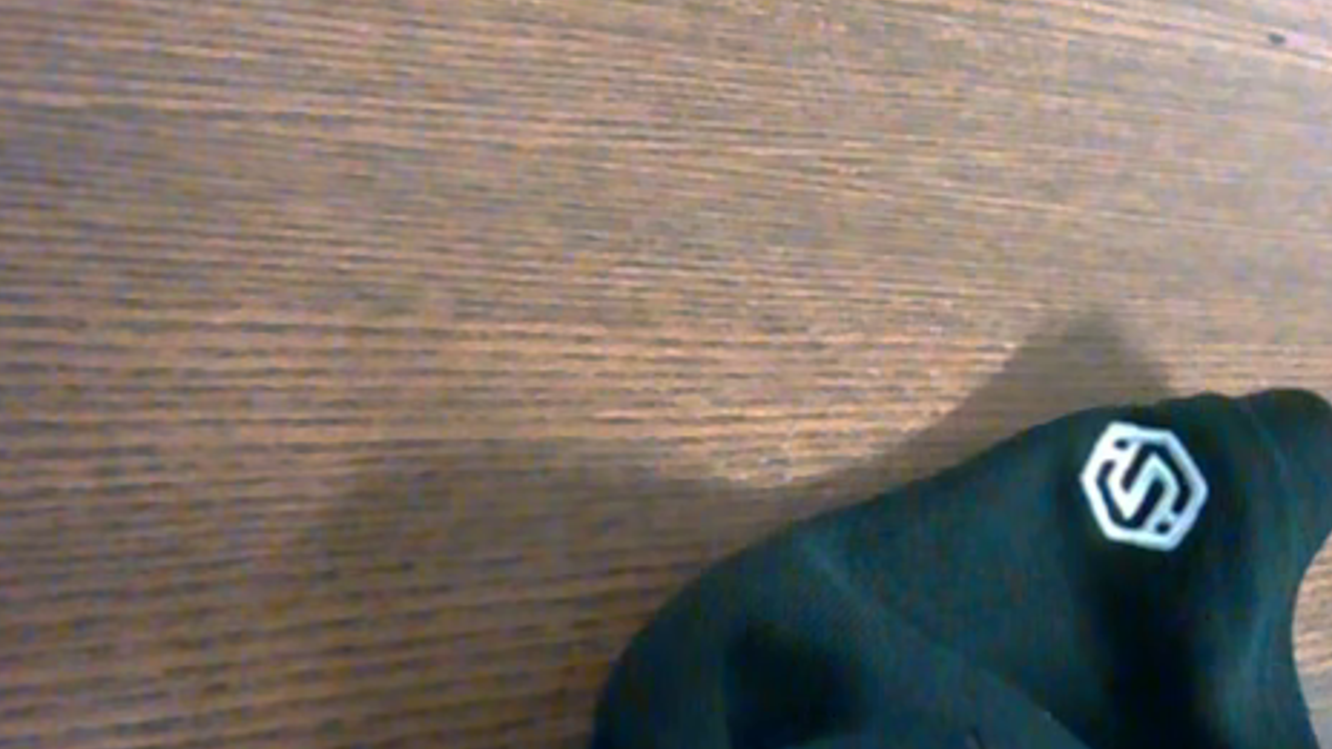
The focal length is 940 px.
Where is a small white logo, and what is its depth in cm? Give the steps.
Location: (1141, 477)
Edge pixels: (1082, 471), (1204, 502)
Span in pixels = sqrt((1204 - 1082)**2 + (502 - 471)**2) = 126 px
True span ~ 1.8 cm
Depth = focal length * true span / span in pixels = 940 * 1.8 / 126 = 13.4 cm
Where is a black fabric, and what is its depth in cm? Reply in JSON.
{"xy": [943, 615], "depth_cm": 12.4}
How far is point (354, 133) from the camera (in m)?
0.113
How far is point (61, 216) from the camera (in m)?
0.099
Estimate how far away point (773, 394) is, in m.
0.132
